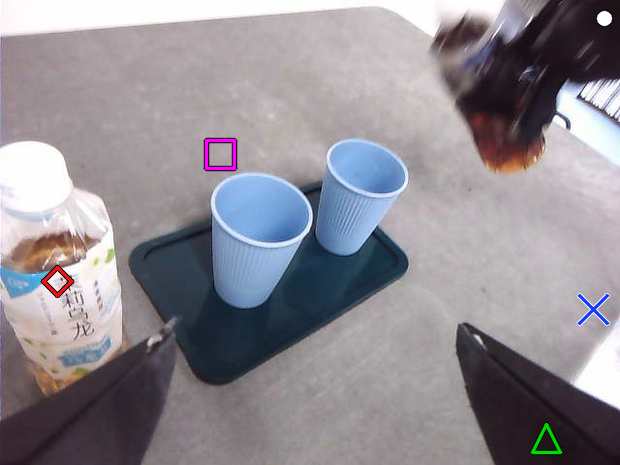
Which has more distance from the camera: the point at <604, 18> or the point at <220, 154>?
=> The point at <220, 154>.
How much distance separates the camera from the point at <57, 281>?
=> 22.0 centimeters.
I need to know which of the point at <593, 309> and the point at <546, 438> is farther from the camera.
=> The point at <593, 309>.
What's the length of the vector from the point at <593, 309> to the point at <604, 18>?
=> 39.1 centimeters.
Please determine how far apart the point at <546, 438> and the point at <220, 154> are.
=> 52.3 centimeters.
